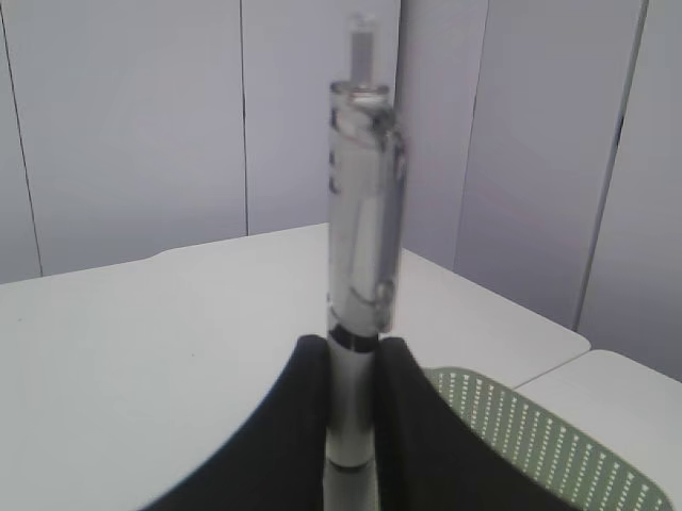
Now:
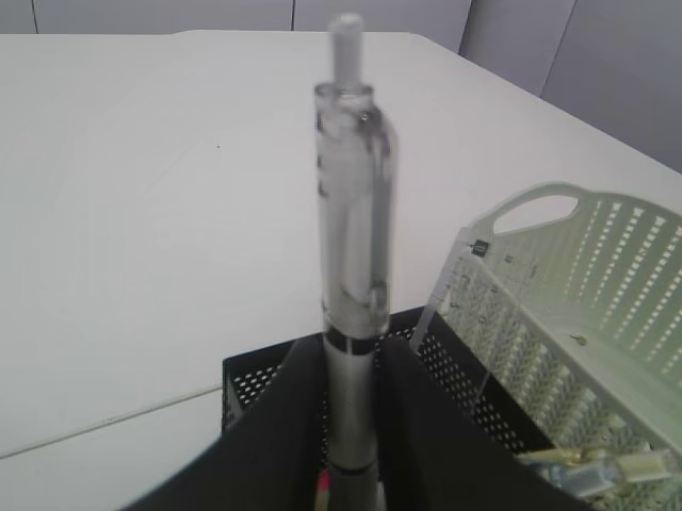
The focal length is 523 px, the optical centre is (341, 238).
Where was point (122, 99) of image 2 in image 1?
[118, 327]
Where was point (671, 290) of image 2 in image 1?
[496, 426]
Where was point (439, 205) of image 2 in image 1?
hidden
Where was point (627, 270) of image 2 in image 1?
[470, 416]
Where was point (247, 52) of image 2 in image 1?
[211, 265]
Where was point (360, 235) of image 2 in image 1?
moved
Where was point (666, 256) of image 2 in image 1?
[487, 403]
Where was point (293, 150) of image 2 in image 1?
[250, 348]
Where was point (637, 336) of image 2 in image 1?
hidden
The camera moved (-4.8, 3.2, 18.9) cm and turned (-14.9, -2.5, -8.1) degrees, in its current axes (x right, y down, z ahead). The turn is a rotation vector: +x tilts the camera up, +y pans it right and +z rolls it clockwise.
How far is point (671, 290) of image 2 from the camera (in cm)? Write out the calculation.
Match in image 1: (496, 426)
Lens distortion: small
With the camera's turn undone = (496, 426) rotated by (14.9, 2.5, 8.1) degrees = (493, 304)
Shift in x = 493 - 671 = -178 px
Pixels from centre = 493 - 341 = 152 px
Depth = (focal length * move right - pixels from centre * move ahead) / shift = (523 * (-4.8) - 152 * 18.9) / (-178) = (-2510.4 - 2872.8) / (-178) = -5383.2 / (-178) = 30.2 cm
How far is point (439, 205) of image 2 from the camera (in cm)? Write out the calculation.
Match in image 1: hidden, so can't triangulate
Depth by eye: about 45.1 cm
